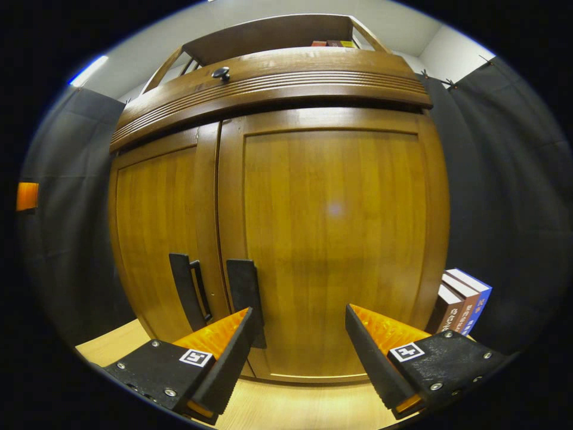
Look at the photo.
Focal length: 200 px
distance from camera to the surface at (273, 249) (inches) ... 8.6
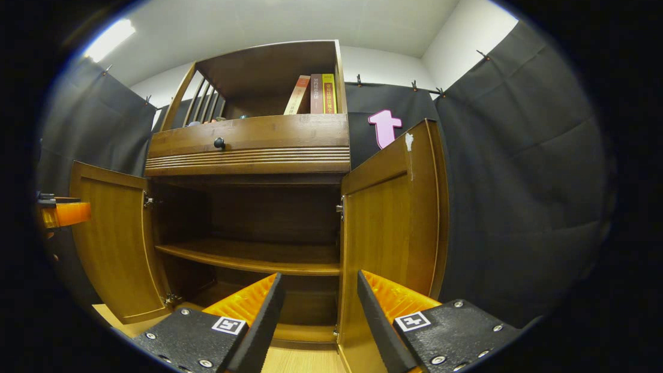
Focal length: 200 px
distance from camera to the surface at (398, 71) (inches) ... 66.3
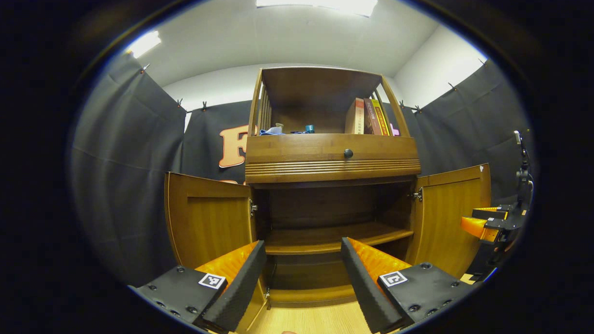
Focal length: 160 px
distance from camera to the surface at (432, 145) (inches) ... 36.4
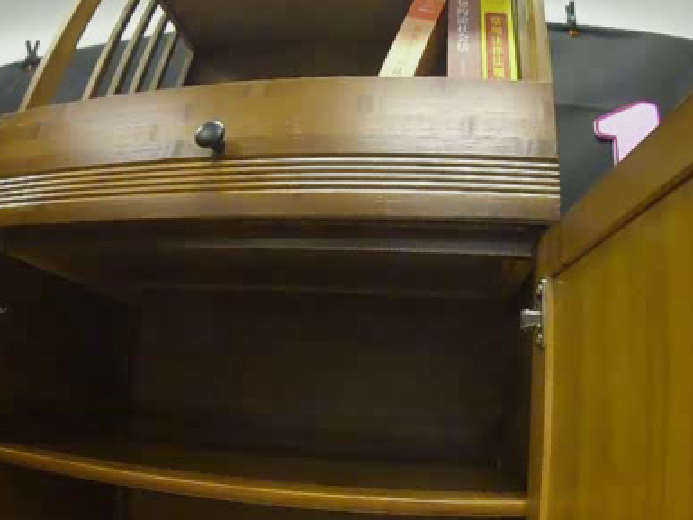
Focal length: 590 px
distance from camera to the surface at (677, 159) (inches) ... 8.6
